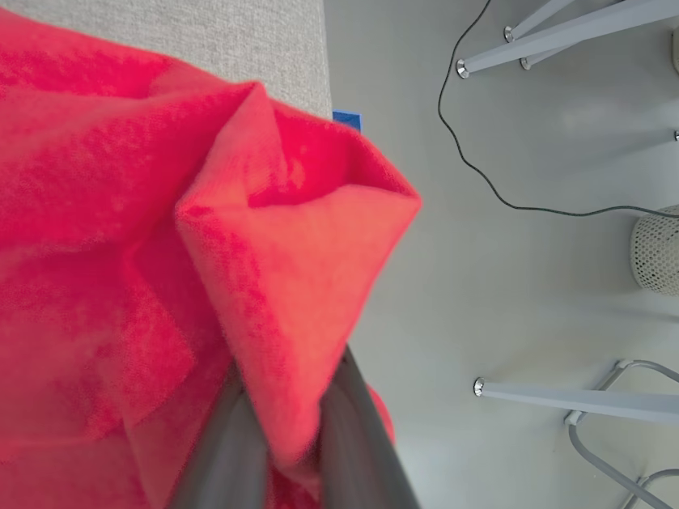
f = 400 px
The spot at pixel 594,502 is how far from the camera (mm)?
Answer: 1306
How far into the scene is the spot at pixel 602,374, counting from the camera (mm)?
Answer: 1362
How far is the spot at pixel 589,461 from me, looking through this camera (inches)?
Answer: 51.2
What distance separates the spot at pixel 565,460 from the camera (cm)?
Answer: 123.7
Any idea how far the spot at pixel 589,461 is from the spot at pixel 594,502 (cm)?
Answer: 13.8
